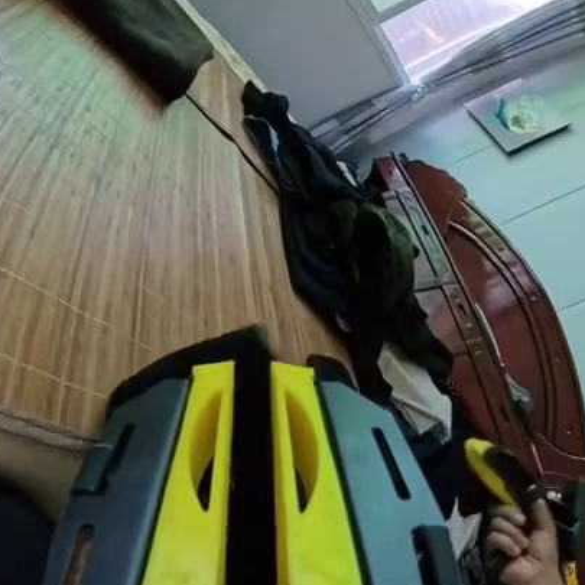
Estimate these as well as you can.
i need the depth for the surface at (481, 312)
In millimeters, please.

Approximately 1691 mm.

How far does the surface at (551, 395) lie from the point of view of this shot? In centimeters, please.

I'd say 145.7 cm.

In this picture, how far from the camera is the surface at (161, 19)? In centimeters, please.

It's 69.9 cm away.

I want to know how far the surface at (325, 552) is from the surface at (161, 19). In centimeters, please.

The distance is about 90.5 cm.

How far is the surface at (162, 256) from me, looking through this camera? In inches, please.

It's about 18.4 in away.

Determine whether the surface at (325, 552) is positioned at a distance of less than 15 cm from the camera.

yes

